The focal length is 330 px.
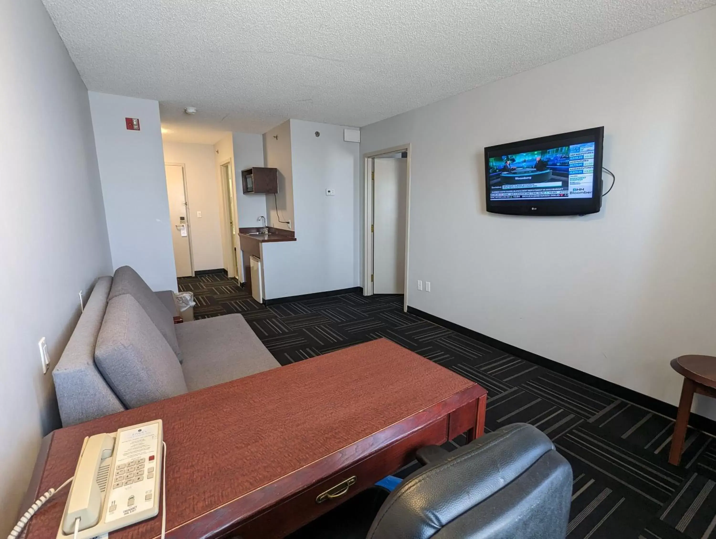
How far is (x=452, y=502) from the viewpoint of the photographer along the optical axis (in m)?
0.49

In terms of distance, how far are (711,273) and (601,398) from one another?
1.05 m

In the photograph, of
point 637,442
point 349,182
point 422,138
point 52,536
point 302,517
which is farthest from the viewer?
point 349,182

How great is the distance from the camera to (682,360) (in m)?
1.78

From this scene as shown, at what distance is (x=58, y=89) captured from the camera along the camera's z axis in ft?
6.34

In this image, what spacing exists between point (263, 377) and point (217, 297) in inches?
164

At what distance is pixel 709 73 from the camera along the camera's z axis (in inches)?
72.6

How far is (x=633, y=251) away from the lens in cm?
221

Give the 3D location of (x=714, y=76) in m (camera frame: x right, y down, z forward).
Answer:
(1.96, -1.06, 1.83)

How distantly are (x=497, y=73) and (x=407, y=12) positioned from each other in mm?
1224

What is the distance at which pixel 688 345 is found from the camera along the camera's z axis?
6.68 ft

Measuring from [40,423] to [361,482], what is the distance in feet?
3.40

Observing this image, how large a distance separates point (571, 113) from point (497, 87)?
719 mm

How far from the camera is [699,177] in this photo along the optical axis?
1921 mm

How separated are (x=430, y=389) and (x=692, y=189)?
2.09m

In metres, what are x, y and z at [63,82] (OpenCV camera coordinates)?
(-1.86, -1.18, 2.10)

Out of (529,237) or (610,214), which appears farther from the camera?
(529,237)

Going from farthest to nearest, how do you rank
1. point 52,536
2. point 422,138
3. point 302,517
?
point 422,138
point 302,517
point 52,536

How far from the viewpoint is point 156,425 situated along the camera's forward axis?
2.85ft

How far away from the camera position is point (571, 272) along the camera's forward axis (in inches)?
100

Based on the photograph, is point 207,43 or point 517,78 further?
point 517,78

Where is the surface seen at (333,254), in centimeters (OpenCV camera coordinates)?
(-36, -22, 486)

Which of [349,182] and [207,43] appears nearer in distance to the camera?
[207,43]
